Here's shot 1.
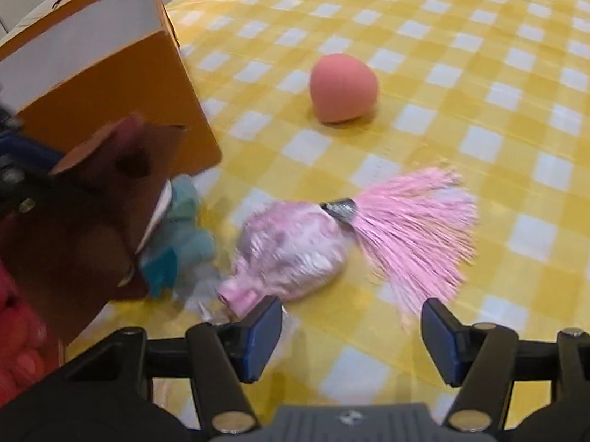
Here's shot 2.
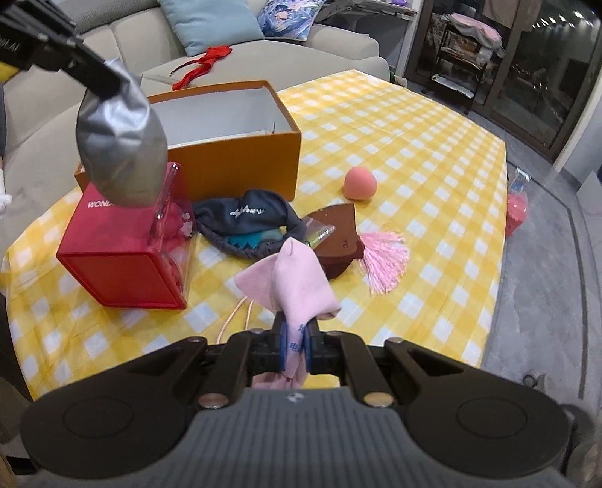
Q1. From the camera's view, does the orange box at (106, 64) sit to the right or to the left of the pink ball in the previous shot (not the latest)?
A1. left

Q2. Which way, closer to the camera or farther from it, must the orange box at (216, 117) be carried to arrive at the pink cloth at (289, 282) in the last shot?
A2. closer

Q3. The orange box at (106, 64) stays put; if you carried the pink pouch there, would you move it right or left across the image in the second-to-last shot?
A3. left

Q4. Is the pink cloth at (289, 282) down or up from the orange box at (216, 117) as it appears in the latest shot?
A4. down

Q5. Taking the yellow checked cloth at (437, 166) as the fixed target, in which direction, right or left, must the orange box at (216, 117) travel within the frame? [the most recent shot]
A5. right

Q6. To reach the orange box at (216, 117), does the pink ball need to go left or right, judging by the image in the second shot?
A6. left

